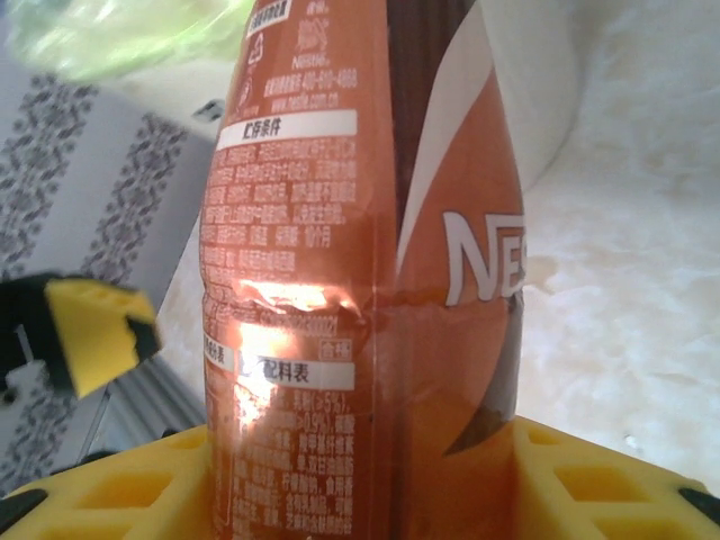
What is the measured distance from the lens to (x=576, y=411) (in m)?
0.29

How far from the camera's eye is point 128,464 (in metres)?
0.07

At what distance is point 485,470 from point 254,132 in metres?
0.06

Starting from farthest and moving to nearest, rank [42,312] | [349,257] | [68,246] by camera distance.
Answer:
[68,246]
[42,312]
[349,257]

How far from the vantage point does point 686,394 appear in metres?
0.26

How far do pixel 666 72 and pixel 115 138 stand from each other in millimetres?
652

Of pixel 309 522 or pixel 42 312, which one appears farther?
pixel 42 312

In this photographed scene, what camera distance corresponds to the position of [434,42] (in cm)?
6.1

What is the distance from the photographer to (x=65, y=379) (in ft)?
0.71

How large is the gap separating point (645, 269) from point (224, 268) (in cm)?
30.3

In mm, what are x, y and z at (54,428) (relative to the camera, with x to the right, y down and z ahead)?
(-476, 239, 681)

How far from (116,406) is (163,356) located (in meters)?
0.15

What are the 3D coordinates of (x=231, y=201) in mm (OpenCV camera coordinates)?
(-18, -10, 60)

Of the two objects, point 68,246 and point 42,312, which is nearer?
point 42,312

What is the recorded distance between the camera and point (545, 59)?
26.2 centimetres

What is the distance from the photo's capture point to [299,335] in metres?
0.06

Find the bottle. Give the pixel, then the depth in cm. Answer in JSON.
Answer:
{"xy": [360, 280], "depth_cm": 5.5}

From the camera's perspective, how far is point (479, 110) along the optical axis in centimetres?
6.4
